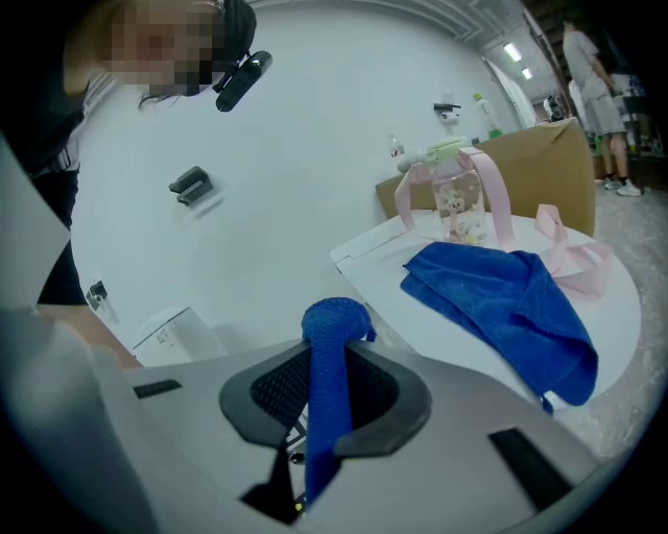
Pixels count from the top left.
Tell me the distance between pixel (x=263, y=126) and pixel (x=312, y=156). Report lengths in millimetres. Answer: 300 mm
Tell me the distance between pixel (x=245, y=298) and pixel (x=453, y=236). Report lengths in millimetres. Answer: 864 mm
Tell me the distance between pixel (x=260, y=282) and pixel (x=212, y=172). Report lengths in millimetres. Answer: 594 mm
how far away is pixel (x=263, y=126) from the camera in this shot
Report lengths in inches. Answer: 23.5 in
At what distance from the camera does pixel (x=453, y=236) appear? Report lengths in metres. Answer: 0.232 m
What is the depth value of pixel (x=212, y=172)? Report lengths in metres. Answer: 0.588 m
